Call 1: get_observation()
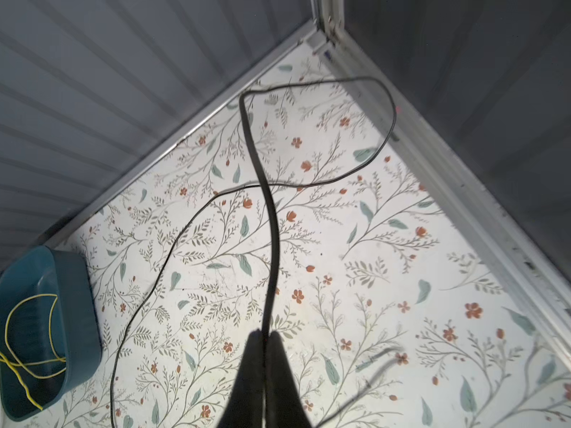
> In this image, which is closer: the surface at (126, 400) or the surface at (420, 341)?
The surface at (420, 341)
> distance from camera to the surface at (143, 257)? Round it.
0.41 m
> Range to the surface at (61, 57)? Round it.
0.27 m
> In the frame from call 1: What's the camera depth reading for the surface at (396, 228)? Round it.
0.32 m
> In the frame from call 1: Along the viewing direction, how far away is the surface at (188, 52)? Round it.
0.35 m
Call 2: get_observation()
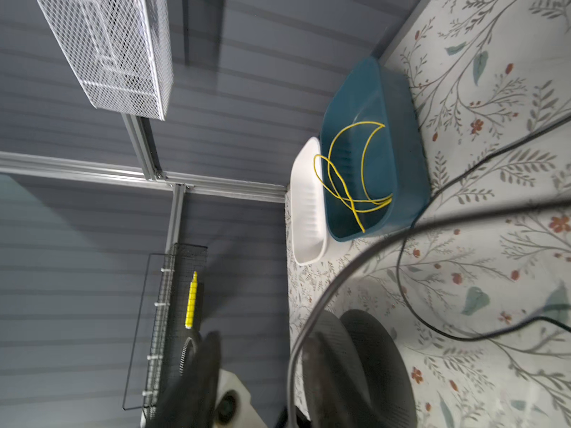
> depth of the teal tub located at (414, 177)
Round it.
0.30 m
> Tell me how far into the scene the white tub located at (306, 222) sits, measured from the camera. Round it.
0.59 m
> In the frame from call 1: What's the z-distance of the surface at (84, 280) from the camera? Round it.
0.42 m
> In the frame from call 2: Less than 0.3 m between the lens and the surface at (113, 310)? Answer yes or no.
No
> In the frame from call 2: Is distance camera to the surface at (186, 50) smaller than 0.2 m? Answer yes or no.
No
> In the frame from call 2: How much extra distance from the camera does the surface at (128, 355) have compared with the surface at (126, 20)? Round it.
0.36 m
